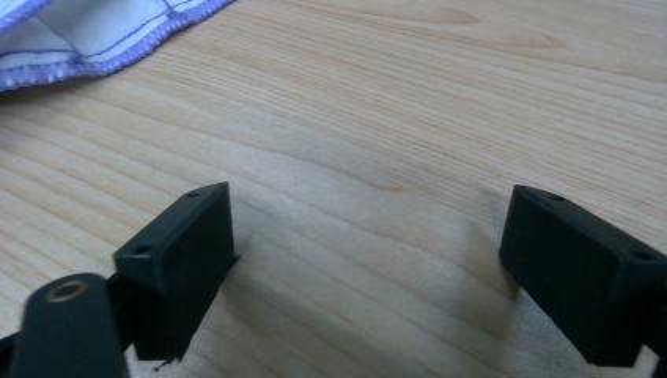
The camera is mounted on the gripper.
Please compute the straight-line distance between the spot at column 298, row 345 and the spot at column 181, row 122.
[1] 0.04 m
[2] 0.19 m
[3] 0.02 m
[4] 0.09 m
Answer: 4
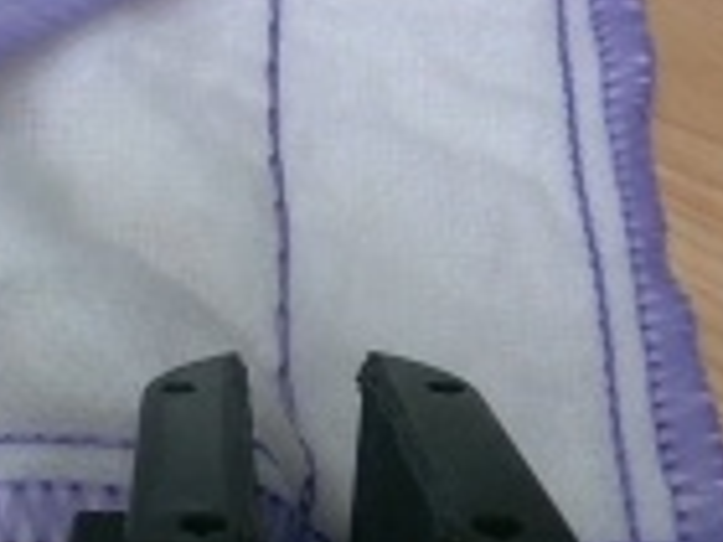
Please compute the straight-line distance between the spot at column 291, row 441 and the spot at column 338, row 203. Give it in m. Round it.
Answer: 0.03 m.
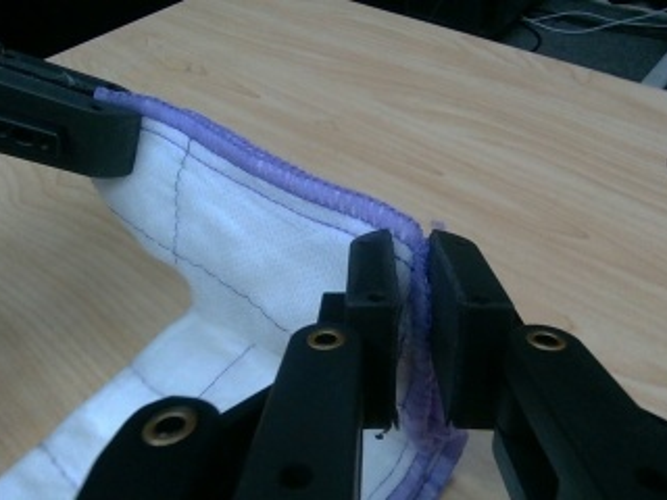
Please compute the straight-line distance between the spot at column 151, row 388 and the spot at column 159, row 26.
[1] 0.79 m
[2] 0.43 m
[3] 0.12 m
[4] 0.23 m
Answer: 2
